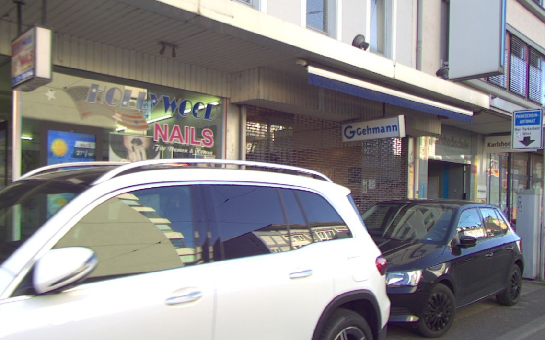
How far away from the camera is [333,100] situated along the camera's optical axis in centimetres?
912

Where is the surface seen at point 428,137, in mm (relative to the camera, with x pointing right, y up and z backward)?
(4069, 797, -13345)

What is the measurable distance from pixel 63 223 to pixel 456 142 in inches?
546

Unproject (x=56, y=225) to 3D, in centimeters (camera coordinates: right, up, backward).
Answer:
(-95, -23, -199)

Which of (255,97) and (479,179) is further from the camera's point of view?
(479,179)

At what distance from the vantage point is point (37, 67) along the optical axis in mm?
4279

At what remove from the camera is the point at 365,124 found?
383 inches

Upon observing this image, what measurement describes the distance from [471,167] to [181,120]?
10123 millimetres

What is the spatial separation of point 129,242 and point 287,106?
5.76 m

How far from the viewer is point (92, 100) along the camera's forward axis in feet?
20.6

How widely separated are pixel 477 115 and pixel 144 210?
12.3 meters

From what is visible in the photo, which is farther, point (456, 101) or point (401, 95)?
point (456, 101)

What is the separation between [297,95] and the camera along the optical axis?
834 cm

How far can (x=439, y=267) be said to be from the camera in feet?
17.6

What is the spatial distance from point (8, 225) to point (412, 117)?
10.3 meters

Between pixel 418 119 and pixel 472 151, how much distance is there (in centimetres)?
479

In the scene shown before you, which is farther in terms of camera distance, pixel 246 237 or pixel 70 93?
pixel 70 93

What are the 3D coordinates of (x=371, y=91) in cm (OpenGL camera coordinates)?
(162, 126, -835)

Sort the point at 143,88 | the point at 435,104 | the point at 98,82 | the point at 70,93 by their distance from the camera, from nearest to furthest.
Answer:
the point at 70,93
the point at 98,82
the point at 143,88
the point at 435,104

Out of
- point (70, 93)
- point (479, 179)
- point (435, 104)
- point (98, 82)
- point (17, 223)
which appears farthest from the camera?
point (479, 179)

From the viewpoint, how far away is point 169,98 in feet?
23.7

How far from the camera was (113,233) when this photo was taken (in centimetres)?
351

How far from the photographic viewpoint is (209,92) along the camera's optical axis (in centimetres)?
786
